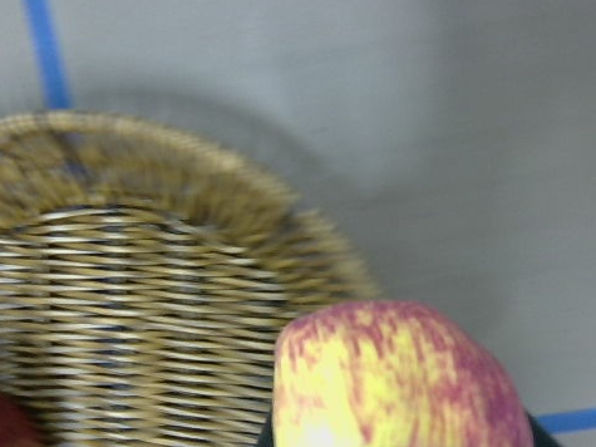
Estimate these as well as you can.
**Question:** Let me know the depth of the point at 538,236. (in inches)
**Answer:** 9.6in.

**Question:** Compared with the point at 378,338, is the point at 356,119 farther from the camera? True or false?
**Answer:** True.

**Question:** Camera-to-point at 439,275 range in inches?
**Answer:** 9.9in.

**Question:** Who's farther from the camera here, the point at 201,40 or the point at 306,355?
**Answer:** The point at 201,40.

